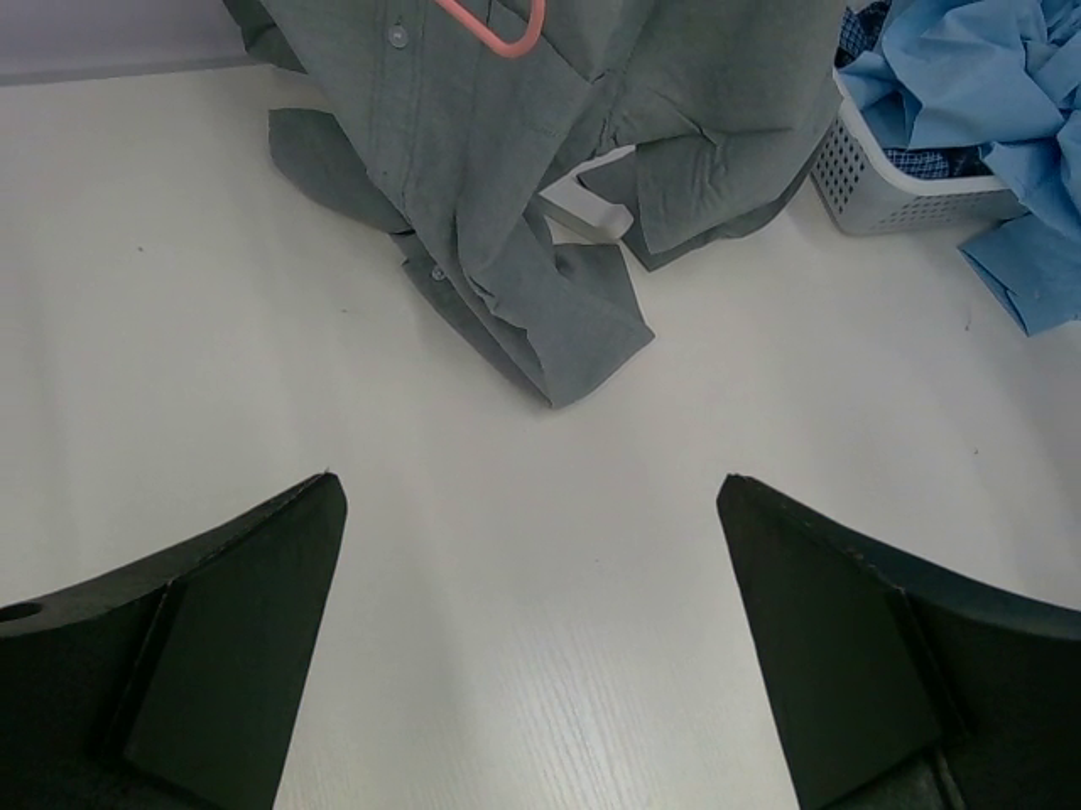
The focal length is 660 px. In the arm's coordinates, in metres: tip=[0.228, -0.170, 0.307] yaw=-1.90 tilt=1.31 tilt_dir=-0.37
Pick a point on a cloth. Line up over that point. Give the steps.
Cloth: pixel (456, 130)
Spot straight below the gripper: (468, 640)
Gap right in the image: about -0.031 m
Gap up in the image: about 0.274 m
Image right, in the arm's axes = (cos(yaw), sin(yaw)) = (cos(-1.90), sin(-1.90)) = (-0.323, -0.946)
Image up, in the arm's axes = (-sin(yaw), cos(yaw)) = (0.946, -0.323)
Move = gap right * image right + gap up * image up = -0.031 * (-0.323, -0.946) + 0.274 * (0.946, -0.323) = (0.269, -0.059) m
Target = tip + move = (0.228, -0.170) + (0.269, -0.059) = (0.497, -0.229) m
Distance to move = sqrt(0.269^2 + (-0.059)^2) = 0.275 m
Lined up before the move (within 0.02 m)? 0.275 >= 0.02, so no
